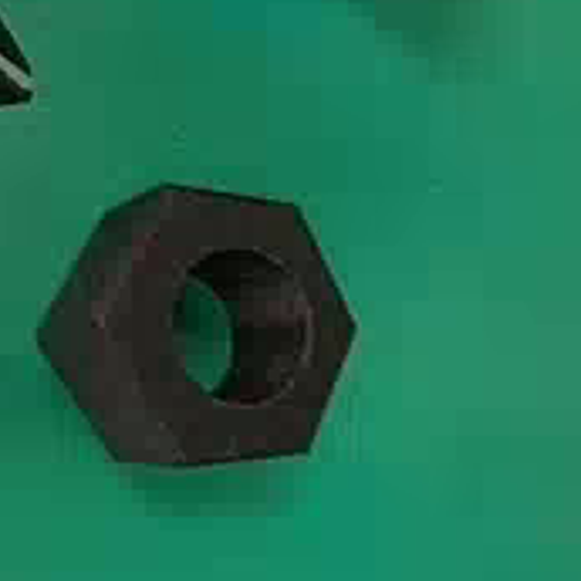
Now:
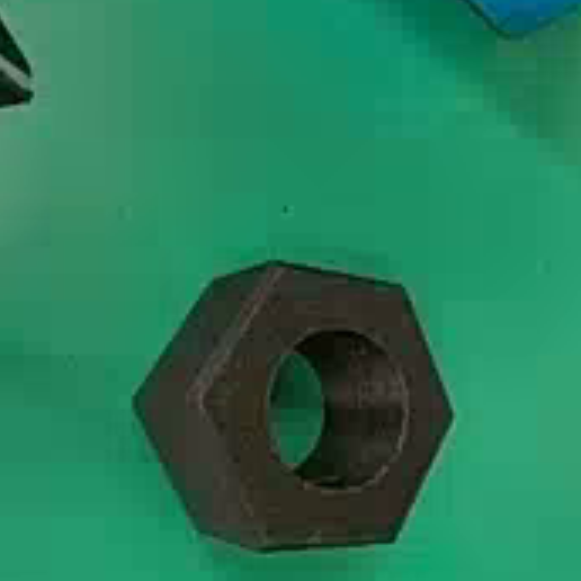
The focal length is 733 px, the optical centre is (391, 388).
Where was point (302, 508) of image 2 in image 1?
[214, 423]
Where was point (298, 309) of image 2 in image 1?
[192, 231]
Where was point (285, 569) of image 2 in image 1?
[207, 492]
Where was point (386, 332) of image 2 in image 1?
[282, 250]
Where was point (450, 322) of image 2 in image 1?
[351, 245]
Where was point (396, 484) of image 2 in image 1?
[306, 397]
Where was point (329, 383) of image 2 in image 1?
[234, 308]
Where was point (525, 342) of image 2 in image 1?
[426, 262]
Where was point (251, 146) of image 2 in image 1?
[132, 74]
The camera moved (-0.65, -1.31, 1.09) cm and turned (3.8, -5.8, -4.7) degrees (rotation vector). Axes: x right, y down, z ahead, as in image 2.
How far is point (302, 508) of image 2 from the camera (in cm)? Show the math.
Match in image 1: (214, 423)
Lens distortion: small
Corrected for the turn = (214, 423) rotated by (-3.8, 5.8, 4.7) degrees = (286, 459)
Parallax in y = 459 - 508 = -49 px
Pixels from centre = 459 - 388 = 71 px
Depth = (focal length * move down - pixels from centre * move ahead) / parallax = (733 * (-1.31) - 71 * 1.09) / (-49) = (-960.23 - 77.39) / (-49) = -1037.62 / (-49) = 21.2 cm
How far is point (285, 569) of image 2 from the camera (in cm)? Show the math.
Match in image 1: (207, 492)
Lens distortion: small
Corrected for the turn = (207, 492) rotated by (-3.8, 5.8, 4.7) degrees = (273, 527)
Parallax in y = 527 - 569 = -42 px
Pixels from centre = 527 - 388 = 139 px
Depth = (focal length * move down - pixels from centre * move ahead) / parallax = (733 * (-1.31) - 139 * 1.09) / (-42) = (-960.23 - 151.51) / (-42) = -1111.74 / (-42) = 26.5 cm
